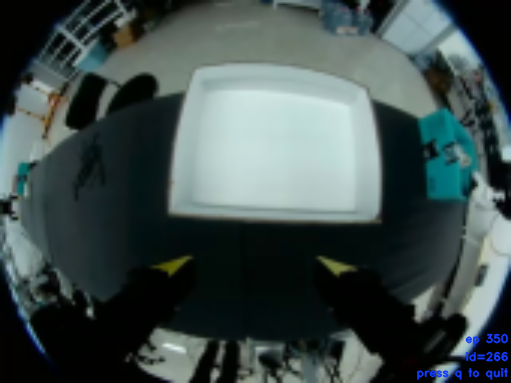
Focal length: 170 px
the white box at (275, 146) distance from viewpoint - 347 mm.
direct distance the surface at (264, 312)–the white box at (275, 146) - 393 mm.
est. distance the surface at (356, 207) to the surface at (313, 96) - 284 mm.
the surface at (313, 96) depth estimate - 346 mm.
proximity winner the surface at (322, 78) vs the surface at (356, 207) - The surface at (322, 78).
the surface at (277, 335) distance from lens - 347 mm.
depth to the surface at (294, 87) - 322 mm.
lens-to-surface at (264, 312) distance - 347 mm.
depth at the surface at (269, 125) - 347 mm.
